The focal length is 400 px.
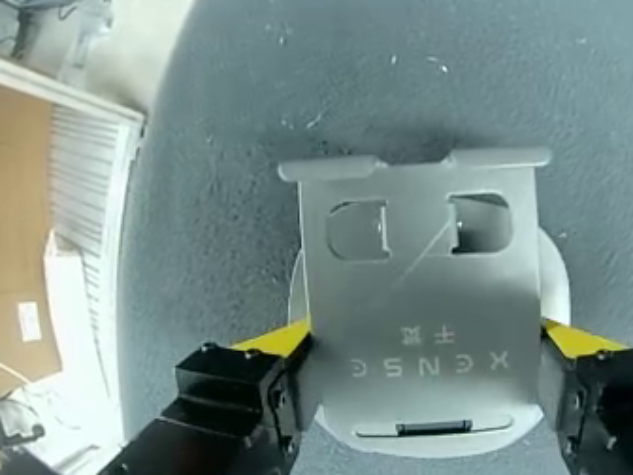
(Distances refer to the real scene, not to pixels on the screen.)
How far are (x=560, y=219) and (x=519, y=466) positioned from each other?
3.46 inches

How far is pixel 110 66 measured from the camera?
1.083 metres

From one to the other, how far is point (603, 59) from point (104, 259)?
3.545 ft

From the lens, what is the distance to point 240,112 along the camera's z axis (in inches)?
5.02

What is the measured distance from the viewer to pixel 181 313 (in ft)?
0.452

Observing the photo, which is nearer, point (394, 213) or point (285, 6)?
point (394, 213)

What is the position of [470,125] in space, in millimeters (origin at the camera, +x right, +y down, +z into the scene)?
(45, -33, 107)

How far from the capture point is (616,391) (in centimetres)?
5.7

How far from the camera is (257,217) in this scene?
0.417 feet

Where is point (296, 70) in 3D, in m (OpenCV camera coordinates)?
(-0.008, -0.053, 0.121)

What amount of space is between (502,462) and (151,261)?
0.465ft

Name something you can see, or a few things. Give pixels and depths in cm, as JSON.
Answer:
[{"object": "stand", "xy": [415, 285], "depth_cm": 9.6}]

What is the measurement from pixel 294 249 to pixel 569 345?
8.3 cm

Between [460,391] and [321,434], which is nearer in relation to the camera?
[460,391]

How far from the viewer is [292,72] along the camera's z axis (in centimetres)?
12.2

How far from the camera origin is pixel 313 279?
0.103m

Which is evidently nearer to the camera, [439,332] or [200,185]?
[439,332]

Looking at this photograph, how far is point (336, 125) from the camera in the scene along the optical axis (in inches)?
4.66
